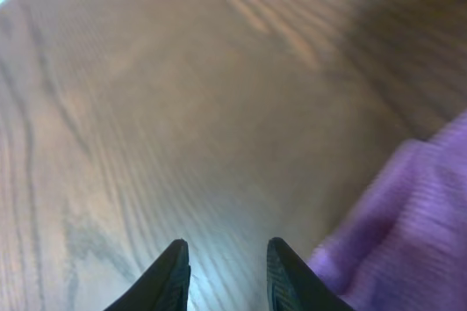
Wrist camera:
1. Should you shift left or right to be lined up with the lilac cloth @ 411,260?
right
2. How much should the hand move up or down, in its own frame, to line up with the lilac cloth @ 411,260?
down: 3.0 cm
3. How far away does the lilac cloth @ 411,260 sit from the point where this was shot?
13.4 cm
